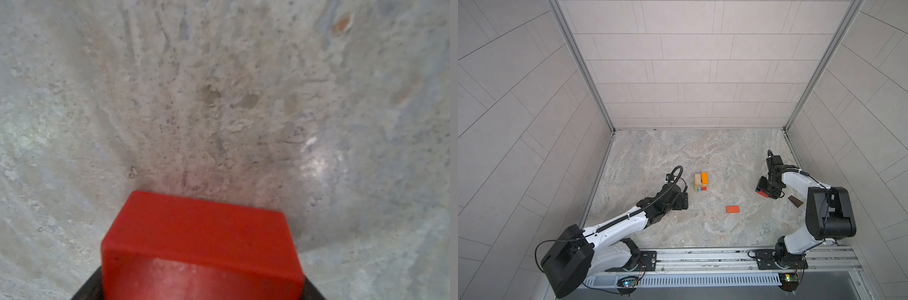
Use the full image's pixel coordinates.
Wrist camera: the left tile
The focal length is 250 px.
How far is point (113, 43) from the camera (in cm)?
8.4
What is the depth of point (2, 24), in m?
0.086
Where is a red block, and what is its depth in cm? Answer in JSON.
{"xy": [200, 235], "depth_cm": 8.2}
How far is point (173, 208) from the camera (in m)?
0.093
